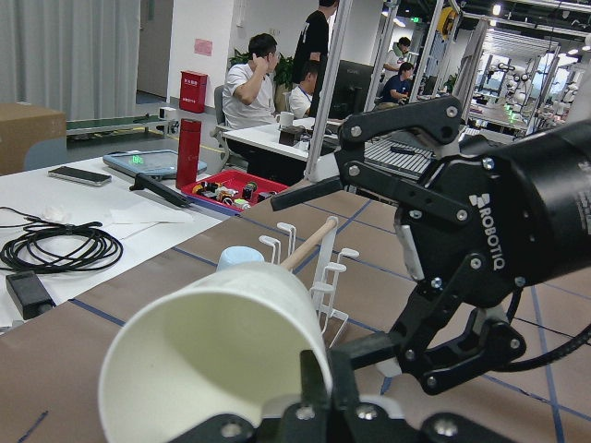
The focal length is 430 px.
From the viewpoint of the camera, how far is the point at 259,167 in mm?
2165

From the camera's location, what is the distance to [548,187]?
189mm

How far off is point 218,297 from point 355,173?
8.9 centimetres

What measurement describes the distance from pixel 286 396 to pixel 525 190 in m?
0.141

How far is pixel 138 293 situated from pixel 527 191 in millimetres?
642

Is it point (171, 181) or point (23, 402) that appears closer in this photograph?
point (23, 402)

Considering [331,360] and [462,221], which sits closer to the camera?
[331,360]

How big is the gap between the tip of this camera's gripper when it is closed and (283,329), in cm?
5.4

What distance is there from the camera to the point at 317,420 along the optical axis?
110 mm

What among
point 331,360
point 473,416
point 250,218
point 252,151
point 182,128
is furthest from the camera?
point 252,151

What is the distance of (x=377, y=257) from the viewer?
1007 mm

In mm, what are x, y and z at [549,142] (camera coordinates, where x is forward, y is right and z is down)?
(206, 121, -39)

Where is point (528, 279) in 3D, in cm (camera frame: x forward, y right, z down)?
(20.4, 11.0, 2.7)

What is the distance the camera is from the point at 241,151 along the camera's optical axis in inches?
86.91

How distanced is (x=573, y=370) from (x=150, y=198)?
1.093 meters

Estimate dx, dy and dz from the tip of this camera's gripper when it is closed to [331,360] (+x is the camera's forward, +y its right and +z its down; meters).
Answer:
(-0.012, -0.001, -0.010)

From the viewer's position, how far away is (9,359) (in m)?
0.530

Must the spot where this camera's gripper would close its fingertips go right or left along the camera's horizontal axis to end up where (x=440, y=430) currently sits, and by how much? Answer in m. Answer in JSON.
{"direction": "right", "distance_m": 0.022}

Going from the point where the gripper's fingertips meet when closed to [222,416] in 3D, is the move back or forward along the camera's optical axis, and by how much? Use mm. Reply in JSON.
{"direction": "back", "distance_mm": 52}

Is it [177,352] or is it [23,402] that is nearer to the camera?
[177,352]

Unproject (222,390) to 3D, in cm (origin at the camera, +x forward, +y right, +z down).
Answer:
(19.8, -3.5, 7.8)

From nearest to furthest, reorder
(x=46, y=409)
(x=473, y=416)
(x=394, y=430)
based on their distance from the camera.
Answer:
1. (x=394, y=430)
2. (x=46, y=409)
3. (x=473, y=416)

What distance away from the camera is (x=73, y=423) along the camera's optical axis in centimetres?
46.8

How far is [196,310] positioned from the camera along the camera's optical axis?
201mm

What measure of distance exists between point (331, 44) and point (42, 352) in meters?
1.096

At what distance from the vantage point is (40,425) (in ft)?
1.500
